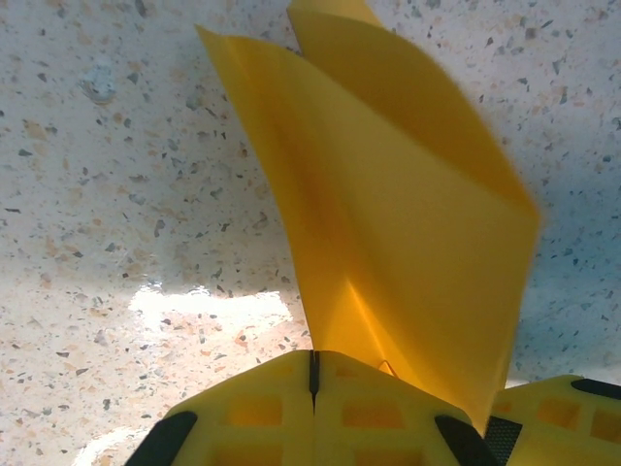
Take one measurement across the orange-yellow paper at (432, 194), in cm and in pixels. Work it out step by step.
True span ≈ 6.9 cm
Endpoints: (291, 246), (510, 166)
Span in pixels = √((510 − 291)² + (246 − 166)²) = 233 px
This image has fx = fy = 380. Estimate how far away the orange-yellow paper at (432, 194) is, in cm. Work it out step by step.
Depth = focal length × true span / span in pixels = 380 × 6.9 / 233 = 11.3 cm
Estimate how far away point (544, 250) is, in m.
0.126
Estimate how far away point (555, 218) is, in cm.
12.2
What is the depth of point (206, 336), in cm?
11.5
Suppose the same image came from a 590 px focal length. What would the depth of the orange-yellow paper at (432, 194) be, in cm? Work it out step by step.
Depth = focal length × true span / span in pixels = 590 × 6.9 / 233 = 17.5 cm
